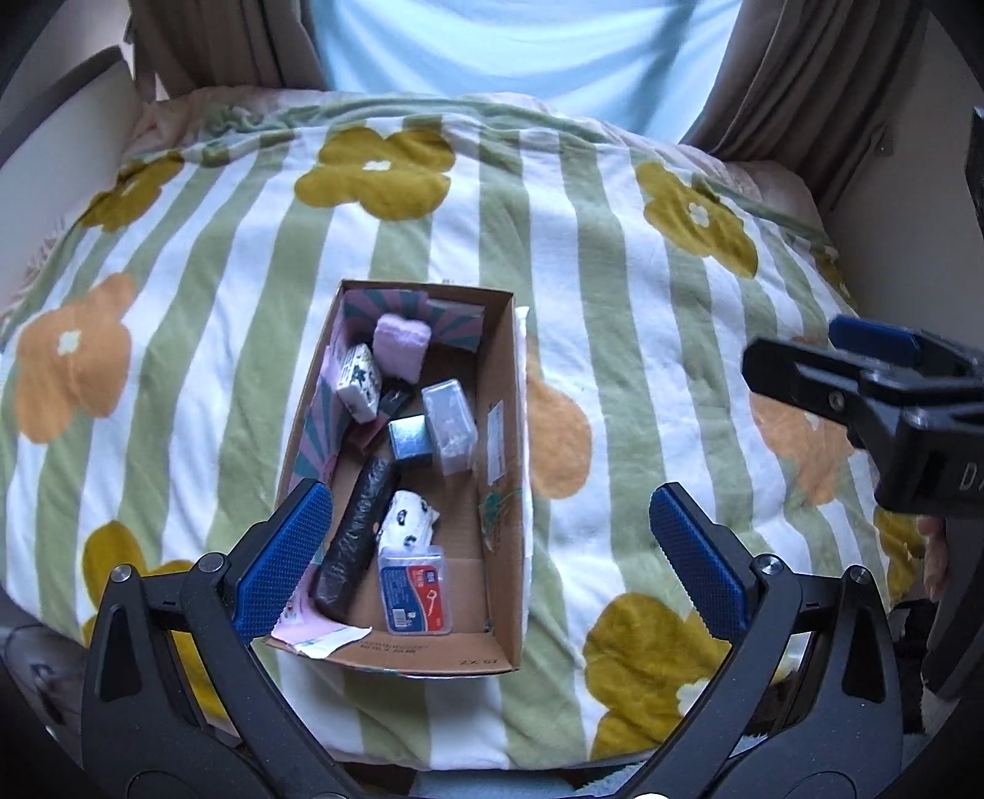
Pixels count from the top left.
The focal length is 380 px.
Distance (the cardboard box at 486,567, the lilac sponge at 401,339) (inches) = 8.4
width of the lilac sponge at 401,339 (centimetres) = 5.0
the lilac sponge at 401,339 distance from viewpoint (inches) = 13.2
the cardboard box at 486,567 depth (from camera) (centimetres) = 28.9
